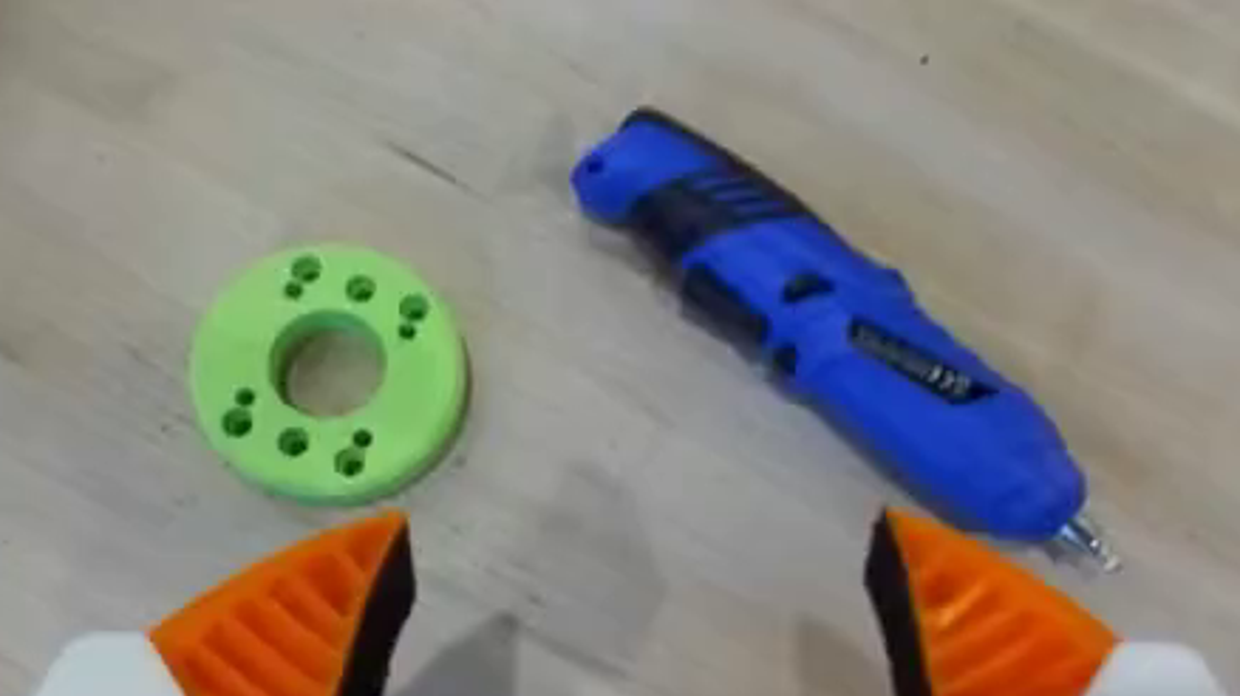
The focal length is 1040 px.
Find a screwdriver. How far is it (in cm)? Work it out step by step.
Pixel: (836, 318)
Edge pixels: (606, 136), (1114, 560)
Size in the image = √((1114 - 606)² + (560 - 136)²) = 662 px
Physical size ≈ 23.5 cm
Depth = focal length · physical size / size in the image = 1040 · 23.5 / 662 = 36.9 cm
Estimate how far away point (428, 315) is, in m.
0.350
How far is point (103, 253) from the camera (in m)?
0.364
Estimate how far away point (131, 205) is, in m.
0.369
